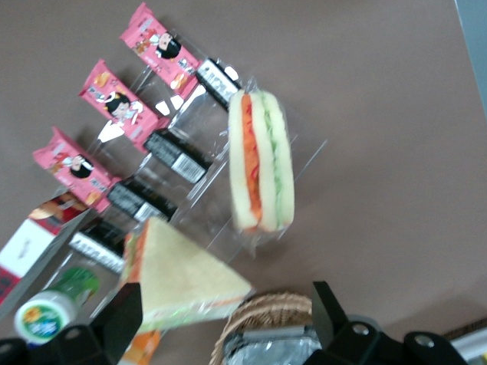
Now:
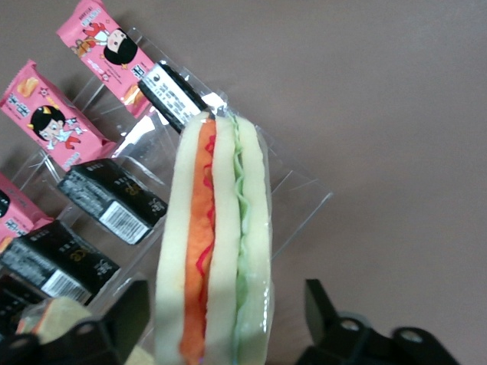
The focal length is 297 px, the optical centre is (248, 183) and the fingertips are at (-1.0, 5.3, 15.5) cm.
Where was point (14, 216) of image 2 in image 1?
[96, 176]
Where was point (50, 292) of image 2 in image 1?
[140, 218]
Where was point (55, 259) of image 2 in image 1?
[142, 196]
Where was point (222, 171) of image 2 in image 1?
[259, 125]
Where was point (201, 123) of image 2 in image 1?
[241, 97]
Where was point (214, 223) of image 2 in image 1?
[258, 154]
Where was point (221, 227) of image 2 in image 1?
[262, 155]
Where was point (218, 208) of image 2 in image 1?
[259, 145]
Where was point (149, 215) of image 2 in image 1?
[203, 163]
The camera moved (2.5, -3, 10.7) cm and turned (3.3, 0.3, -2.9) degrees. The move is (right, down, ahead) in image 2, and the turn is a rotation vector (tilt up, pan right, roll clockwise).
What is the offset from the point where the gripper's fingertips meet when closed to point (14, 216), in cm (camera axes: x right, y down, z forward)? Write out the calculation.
In image 1: (96, 176)
Lens distortion: small
With the camera's turn undone = (96, 176) rotated by (-3.3, -0.3, 2.9) degrees = (94, 185)
Disparity in x = 94 − 14 = 80 px
Pixels from centre = 94 − 248 = -154 px
Depth = (focal length × move right − pixels from centre × move ahead) / disparity = (297 × 2.5 − (-154) × 10.7) / 80 = (742.5 − (-1647.8)) / 80 = 2390.3 / 80 = 29.9 cm
Right of the camera ≈ -23.9 cm
Down from the camera ≈ 3.4 cm
Offset = (right, down, depth) − fingertips = (-23.9, 3.4, 29.9) − (-1.0, 5.3, 15.5) = (-22.9, -1.9, 14.4) cm
Between the fingers? no
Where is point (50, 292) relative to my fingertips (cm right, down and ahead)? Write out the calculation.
In image 1: (140, 218)
Lens distortion: small
With the camera's turn undone = (140, 218) rotated by (-3.3, -0.3, 2.9) degrees = (135, 230)
Disparity in x = 135 − 50 = 85 px
Pixels from centre = 135 − 248 = -113 px
Depth = (focal length × move right − pixels from centre × move ahead) / disparity = (297 × 2.5 − (-113) × 10.7) / 85 = (742.5 − (-1209.1)) / 85 = 1951.6 / 85 = 23.0 cm
Right of the camera ≈ -15.6 cm
Down from the camera ≈ 8.5 cm
Offset = (right, down, depth) − fingertips = (-15.6, 8.5, 23.0) − (-1.0, 5.3, 15.5) = (-14.6, 3.2, 7.5) cm
Between the fingers? no
